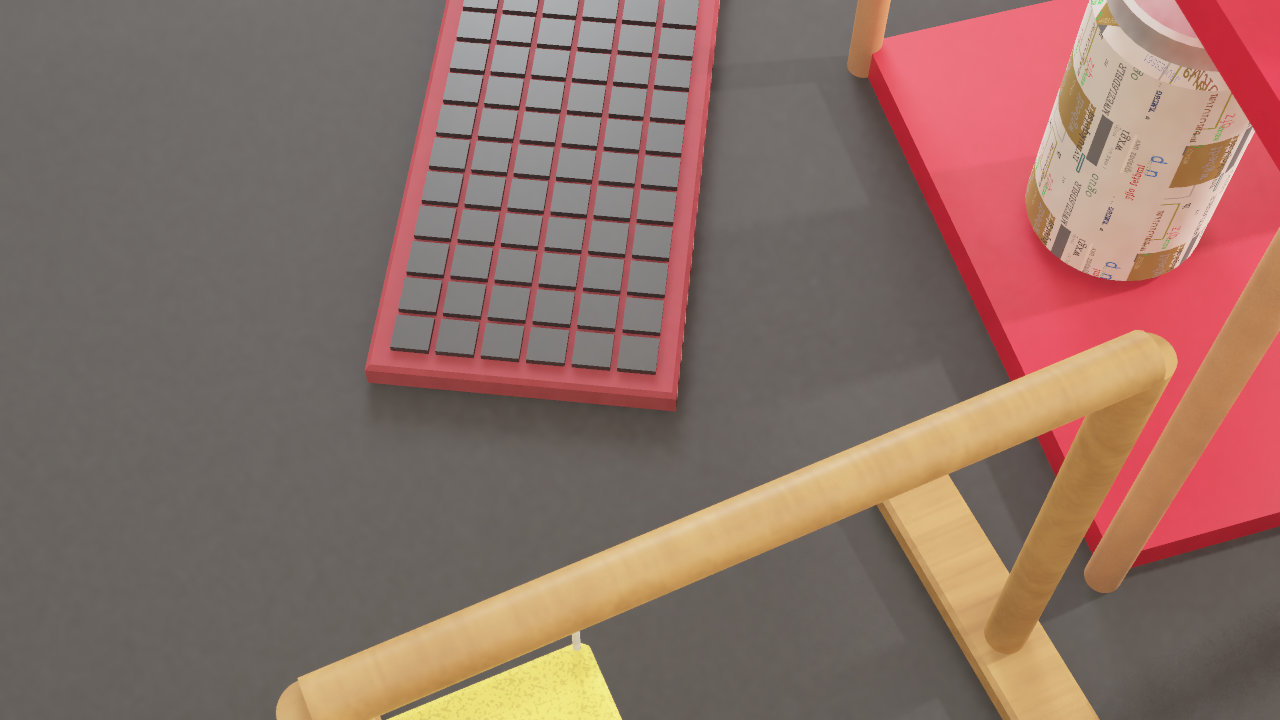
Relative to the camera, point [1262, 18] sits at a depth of 47.3 cm.
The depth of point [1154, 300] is 70.7 cm.
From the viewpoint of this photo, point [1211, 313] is 70.4 cm away.
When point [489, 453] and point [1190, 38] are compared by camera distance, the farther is point [489, 453].
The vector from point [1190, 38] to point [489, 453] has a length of 31.3 cm.
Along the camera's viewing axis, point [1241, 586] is 65.8 cm out.
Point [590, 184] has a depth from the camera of 74.1 cm.
